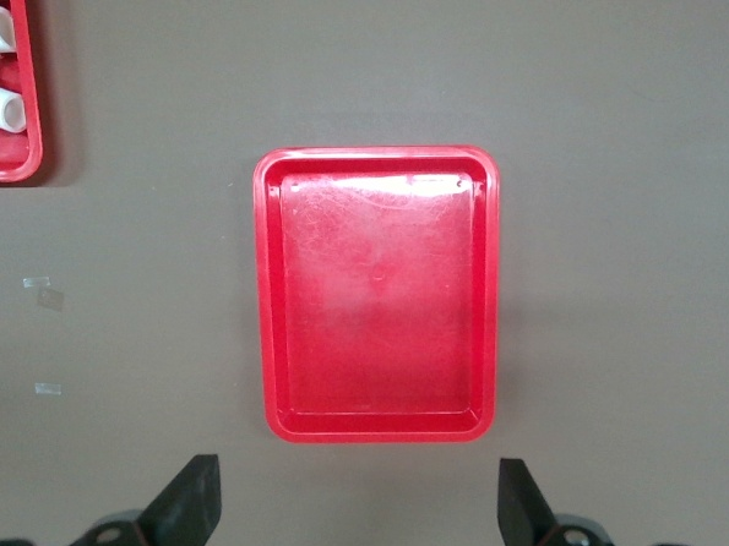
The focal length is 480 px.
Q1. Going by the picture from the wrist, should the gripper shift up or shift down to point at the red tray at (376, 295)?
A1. Up.

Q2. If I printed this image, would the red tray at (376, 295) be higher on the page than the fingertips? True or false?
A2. True.

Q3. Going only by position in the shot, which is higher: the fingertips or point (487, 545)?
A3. The fingertips.

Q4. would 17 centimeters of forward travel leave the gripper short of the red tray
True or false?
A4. True.

